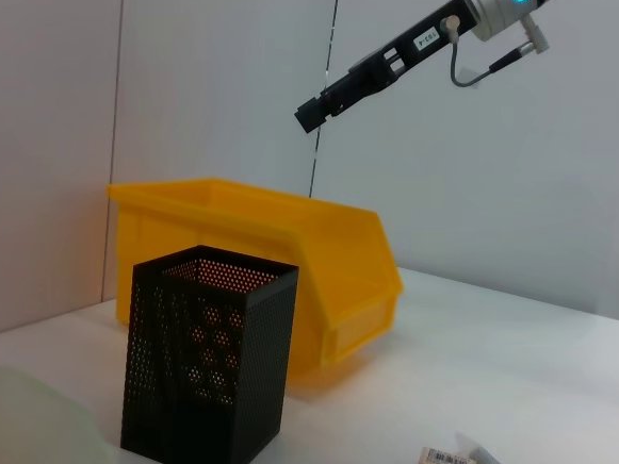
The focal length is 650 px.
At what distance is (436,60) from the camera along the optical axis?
0.860 metres

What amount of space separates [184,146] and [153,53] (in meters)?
0.103

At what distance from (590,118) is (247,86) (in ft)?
1.359

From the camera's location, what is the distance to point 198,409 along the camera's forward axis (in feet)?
1.147

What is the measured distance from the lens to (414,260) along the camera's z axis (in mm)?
900

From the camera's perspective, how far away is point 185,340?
34.6cm

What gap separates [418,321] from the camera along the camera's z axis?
67.3 centimetres

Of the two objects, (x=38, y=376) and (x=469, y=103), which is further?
(x=469, y=103)

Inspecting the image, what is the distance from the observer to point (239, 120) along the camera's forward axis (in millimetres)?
754

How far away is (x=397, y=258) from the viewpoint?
91.2 cm

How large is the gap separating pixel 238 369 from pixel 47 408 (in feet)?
0.306

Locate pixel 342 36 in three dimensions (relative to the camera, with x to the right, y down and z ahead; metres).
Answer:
(0.046, -0.274, 0.912)

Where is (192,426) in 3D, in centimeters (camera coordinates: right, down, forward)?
(-6.3, 10.5, 35.3)

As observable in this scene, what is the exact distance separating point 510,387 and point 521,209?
355 mm

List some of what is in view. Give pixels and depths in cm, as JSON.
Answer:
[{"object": "trash can", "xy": [255, 246], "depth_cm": 46.6}, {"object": "pen holder", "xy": [209, 364], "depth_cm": 34.3}]

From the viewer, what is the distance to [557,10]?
2.603 ft

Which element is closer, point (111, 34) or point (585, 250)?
point (111, 34)

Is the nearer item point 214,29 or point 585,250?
point 214,29
